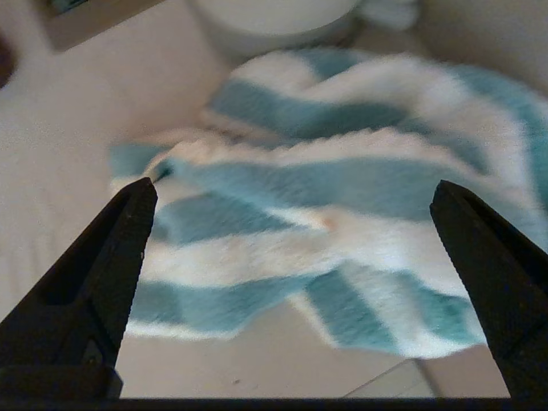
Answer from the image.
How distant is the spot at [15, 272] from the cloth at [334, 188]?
0.253 m
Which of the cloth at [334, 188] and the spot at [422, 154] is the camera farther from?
the cloth at [334, 188]
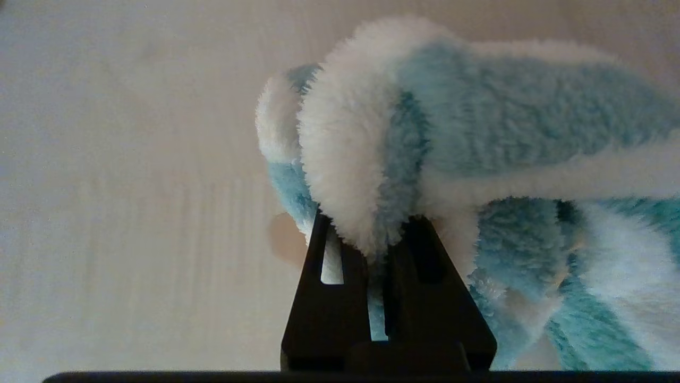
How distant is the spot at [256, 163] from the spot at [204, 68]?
0.104 m
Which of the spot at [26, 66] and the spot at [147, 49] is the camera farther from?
the spot at [26, 66]
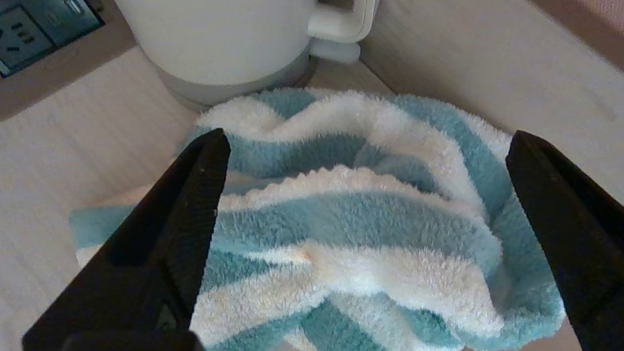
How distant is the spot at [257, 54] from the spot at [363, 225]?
0.150 m
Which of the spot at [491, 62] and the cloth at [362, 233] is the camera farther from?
the spot at [491, 62]
